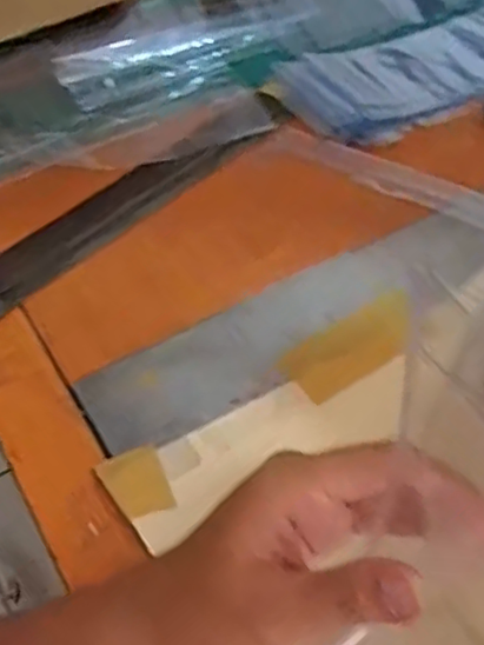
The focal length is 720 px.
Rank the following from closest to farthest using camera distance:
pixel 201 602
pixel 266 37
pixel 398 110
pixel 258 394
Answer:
pixel 201 602, pixel 258 394, pixel 398 110, pixel 266 37

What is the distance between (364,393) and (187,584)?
0.19 metres

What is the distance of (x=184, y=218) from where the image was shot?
568mm

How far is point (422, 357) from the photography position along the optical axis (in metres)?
0.46

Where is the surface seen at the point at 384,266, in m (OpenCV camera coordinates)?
(0.102, -0.040, 0.505)

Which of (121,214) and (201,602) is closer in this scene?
(201,602)

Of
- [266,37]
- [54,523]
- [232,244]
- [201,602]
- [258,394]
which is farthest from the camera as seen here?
[266,37]

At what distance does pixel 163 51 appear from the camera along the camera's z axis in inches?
27.30

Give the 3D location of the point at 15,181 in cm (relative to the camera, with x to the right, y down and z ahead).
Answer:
(-17.9, -11.2, 58.5)

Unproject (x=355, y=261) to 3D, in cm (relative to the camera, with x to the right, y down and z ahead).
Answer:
(8.2, -4.4, 51.3)

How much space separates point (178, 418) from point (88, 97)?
354mm

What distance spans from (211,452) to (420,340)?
0.15m

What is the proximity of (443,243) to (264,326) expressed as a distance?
0.15m

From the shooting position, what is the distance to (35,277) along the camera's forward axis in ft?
1.74

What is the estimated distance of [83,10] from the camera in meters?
0.69

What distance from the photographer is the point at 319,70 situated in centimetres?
62.1

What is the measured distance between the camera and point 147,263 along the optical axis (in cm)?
54.8

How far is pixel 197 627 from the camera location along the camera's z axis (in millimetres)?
290

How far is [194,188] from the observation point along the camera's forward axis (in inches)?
22.93

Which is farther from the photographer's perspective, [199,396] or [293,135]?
[293,135]

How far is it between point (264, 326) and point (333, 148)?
0.651 feet

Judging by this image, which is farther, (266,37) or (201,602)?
(266,37)

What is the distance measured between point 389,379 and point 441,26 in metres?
0.46
